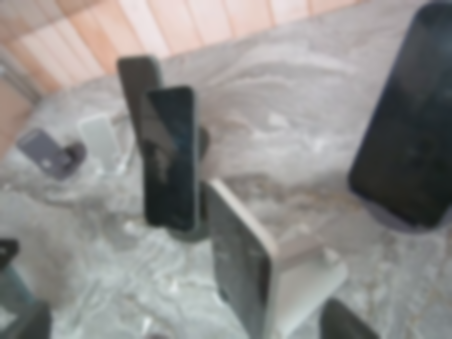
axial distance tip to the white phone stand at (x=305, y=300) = 113 mm.
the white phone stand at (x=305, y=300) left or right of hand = Right.
